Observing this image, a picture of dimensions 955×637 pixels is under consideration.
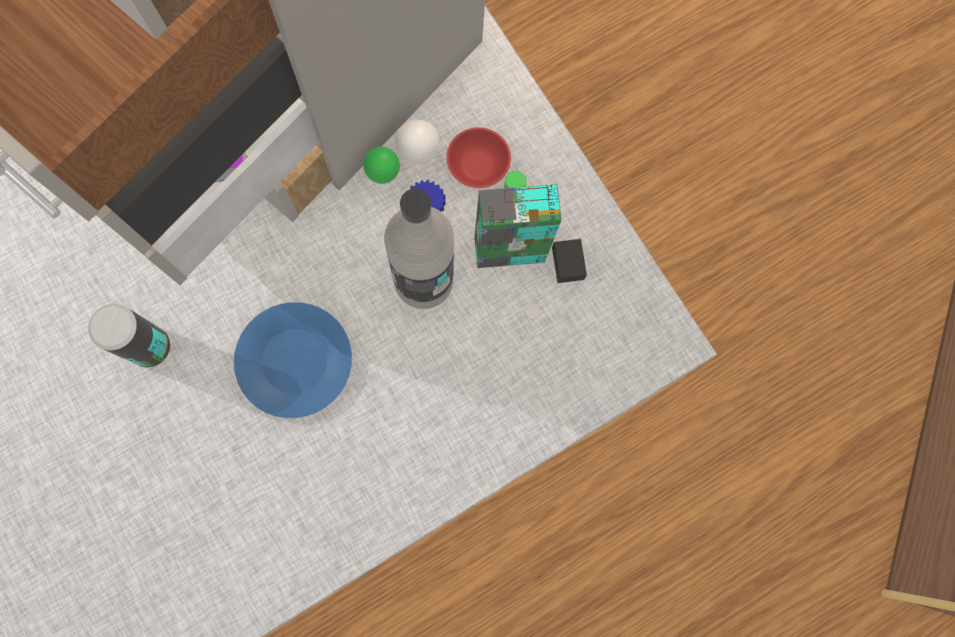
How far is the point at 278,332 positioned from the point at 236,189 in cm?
23.3

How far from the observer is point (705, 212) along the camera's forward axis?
6.743 ft

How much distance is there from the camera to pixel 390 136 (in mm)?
1200

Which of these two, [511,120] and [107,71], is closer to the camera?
[107,71]

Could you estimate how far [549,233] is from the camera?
104.5cm

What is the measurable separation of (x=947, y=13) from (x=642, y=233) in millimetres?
948

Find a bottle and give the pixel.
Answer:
(420, 251)

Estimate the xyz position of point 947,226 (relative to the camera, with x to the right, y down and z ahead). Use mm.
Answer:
(1075, -211, 2067)

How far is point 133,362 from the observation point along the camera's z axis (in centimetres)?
108.5

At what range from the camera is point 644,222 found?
6.710ft

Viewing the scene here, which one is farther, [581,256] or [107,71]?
[581,256]

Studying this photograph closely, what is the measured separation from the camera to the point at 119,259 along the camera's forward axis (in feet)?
3.79

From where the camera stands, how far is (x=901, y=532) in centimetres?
190.8

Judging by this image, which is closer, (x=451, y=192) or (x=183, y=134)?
(x=183, y=134)

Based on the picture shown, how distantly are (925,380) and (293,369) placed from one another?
149.4 centimetres

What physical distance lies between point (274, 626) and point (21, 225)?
1.976ft

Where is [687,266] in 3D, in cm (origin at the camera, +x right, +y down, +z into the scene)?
(47.2, -11.6, 202.7)

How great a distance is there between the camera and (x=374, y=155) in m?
1.15
